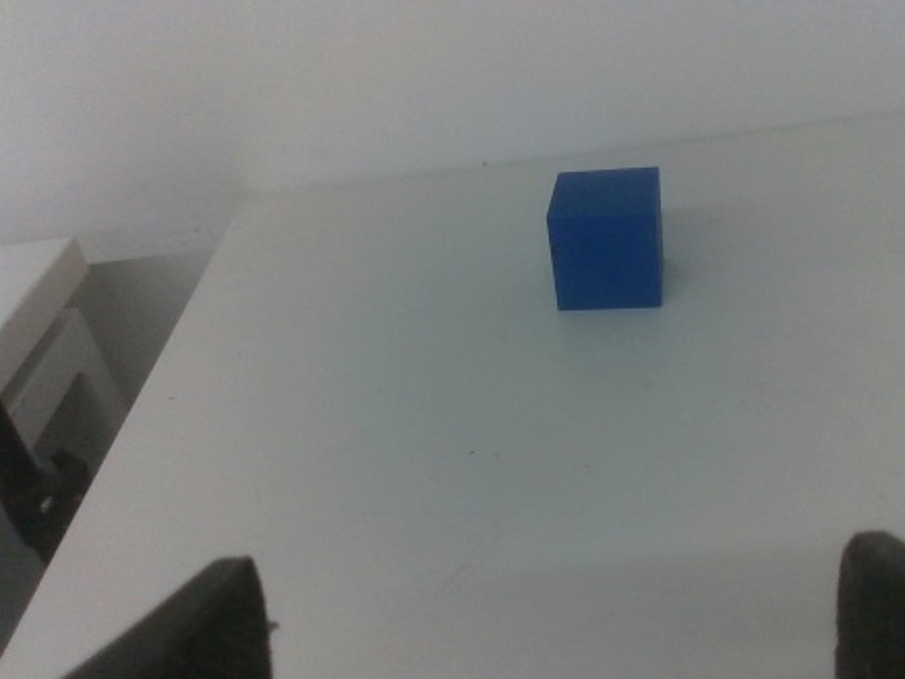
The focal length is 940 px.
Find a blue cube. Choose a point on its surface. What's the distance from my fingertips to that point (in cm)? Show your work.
Where the fingertips would meet: at (560, 617), depth: about 11.9 cm
Blue cube: at (605, 228), depth: about 40.4 cm
Ahead = object depth - fingertip depth = 40.4 - 11.9 = 28.5 cm
Right of the fingertips: about 2.9 cm
Down from the fingertips: about -9.4 cm
Distance = sqrt(ahead^2 + right^2 + down^2) = sqrt(28.5^2 + 2.9^2 + (-9.4)^2) = 30.1 cm
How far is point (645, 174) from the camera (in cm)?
43.7
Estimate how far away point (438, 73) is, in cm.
57.0
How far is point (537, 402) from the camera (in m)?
0.385
